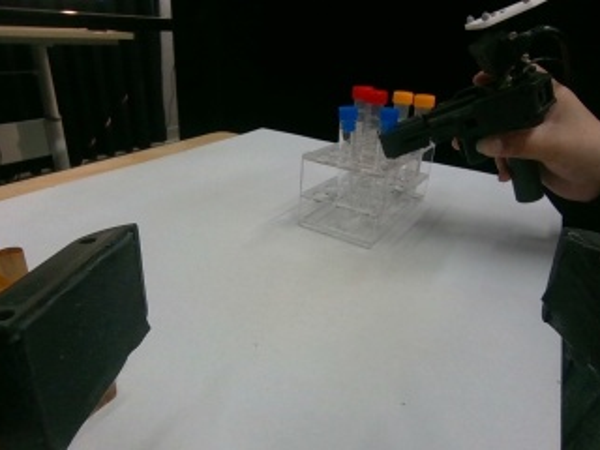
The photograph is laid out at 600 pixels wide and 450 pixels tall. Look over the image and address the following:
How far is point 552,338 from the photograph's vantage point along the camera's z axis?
269 mm

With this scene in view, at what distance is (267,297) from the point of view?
0.29m

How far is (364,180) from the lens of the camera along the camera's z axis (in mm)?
381

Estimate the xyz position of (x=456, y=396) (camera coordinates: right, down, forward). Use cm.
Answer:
(8.6, 9.4, 22.1)

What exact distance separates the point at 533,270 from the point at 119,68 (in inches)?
98.68

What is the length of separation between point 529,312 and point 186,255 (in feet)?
0.88

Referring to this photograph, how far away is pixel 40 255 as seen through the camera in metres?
0.32

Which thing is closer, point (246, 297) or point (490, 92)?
point (246, 297)

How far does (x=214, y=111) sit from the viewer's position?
5.198 ft

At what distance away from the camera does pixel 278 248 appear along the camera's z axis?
1.182ft

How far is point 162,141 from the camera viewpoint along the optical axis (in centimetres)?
273.4

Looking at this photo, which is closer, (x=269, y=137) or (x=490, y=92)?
(x=490, y=92)

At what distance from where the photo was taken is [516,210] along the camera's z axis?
0.47 m

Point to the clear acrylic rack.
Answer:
(359, 201)

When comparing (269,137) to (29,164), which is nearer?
(269,137)

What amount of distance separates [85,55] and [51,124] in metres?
0.72

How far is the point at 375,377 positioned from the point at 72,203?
350mm

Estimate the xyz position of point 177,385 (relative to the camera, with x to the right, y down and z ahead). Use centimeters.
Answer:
(-6.5, 8.6, 21.7)
